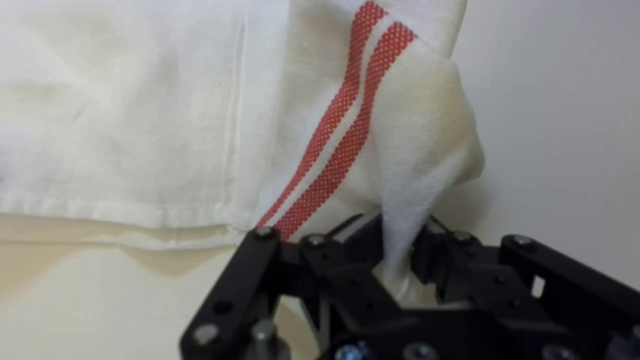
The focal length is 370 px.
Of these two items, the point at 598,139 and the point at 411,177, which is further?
the point at 598,139

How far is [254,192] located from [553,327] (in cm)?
16.2

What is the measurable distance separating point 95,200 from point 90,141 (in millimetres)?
35

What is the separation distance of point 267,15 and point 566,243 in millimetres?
232

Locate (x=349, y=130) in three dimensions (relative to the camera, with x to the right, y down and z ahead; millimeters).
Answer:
(12, -22, 159)

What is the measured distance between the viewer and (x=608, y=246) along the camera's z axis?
232mm

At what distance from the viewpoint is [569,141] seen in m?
0.23

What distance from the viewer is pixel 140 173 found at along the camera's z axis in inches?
8.48

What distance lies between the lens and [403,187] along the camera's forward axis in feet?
0.46

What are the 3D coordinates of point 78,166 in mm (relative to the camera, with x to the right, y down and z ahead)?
(-144, -9, 218)

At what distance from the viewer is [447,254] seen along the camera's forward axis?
121 mm

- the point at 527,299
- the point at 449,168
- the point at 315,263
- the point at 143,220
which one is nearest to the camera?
the point at 527,299

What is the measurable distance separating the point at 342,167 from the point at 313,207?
0.02 meters

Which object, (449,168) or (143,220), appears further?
(143,220)

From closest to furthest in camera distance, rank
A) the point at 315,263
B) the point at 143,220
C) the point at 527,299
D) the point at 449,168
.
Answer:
the point at 527,299 < the point at 315,263 < the point at 449,168 < the point at 143,220

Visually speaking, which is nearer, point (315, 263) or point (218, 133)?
point (315, 263)

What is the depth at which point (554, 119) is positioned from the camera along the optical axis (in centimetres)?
22.8

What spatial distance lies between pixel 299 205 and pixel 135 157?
11.1 centimetres

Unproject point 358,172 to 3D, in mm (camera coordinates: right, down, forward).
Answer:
(16, -4, 164)

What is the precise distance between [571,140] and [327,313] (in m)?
0.20

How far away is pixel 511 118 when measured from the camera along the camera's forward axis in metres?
0.23

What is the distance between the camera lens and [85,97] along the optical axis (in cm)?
21.7

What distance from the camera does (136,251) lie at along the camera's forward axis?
221 millimetres
